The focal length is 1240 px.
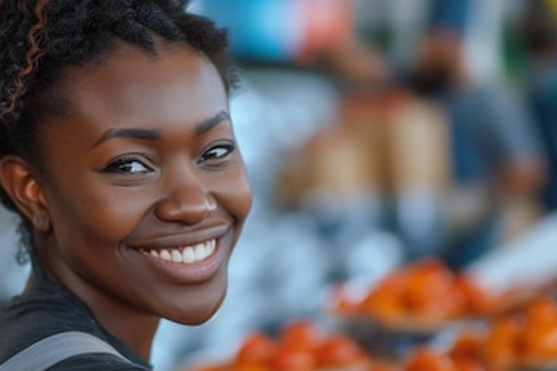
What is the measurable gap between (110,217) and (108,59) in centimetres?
18

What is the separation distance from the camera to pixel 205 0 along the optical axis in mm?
7159

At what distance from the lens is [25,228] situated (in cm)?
158

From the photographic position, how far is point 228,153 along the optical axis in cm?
147

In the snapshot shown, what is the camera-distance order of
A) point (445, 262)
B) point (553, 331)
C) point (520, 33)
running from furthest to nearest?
point (520, 33) → point (445, 262) → point (553, 331)

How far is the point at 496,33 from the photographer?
8.73 m

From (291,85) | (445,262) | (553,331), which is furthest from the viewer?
(291,85)

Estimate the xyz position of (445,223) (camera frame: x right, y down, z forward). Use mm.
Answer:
(838, 194, 6293)

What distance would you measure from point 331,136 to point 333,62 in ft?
3.48

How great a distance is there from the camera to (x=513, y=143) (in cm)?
608

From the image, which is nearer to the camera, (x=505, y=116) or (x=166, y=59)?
(x=166, y=59)

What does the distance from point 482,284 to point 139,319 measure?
2.28 meters

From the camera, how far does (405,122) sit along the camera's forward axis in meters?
6.52

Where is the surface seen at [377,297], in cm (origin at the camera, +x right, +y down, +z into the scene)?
(27, 30, 333)

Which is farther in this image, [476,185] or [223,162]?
[476,185]

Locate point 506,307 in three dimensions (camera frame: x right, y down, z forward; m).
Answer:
(0.59, 0.31, 3.22)

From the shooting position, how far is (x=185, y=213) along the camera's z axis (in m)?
1.39

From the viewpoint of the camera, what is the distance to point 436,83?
6.67 meters

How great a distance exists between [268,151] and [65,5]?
16.7 feet

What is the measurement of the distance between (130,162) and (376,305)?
6.59 ft

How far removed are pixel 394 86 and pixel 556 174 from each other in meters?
1.06

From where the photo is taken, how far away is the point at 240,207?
1470 millimetres

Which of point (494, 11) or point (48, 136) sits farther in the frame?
point (494, 11)
